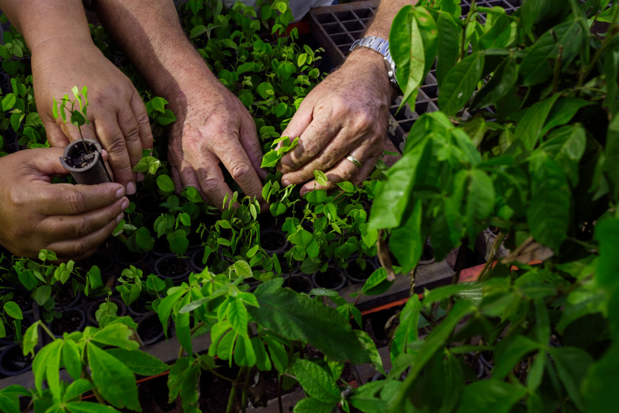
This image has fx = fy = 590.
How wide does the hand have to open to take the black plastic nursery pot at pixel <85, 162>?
3.6 centimeters.
